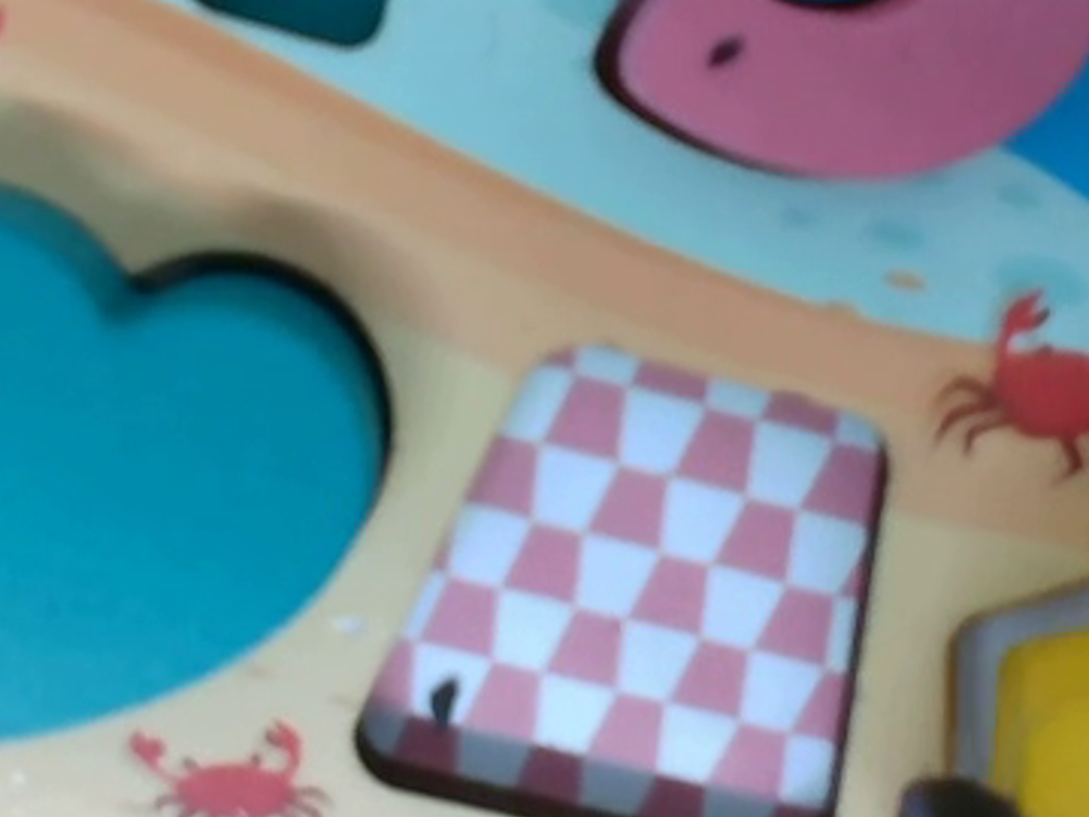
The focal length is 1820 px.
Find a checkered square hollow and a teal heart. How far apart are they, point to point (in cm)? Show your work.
Checkered square hollow: at (636, 606), depth ≈ 10.2 cm
Teal heart: at (62, 449), depth ≈ 8.9 cm
Gap in the image plane ≈ 3.0 cm
Depth gap = 10.2 - 8.9 = 1.3 cm
Distance = √(gap in the image plane² + depth gap²) = √(3.0² + 1.3²) = 3.3 cm
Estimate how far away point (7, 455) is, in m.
0.089
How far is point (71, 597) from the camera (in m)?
0.092
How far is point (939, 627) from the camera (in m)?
0.099
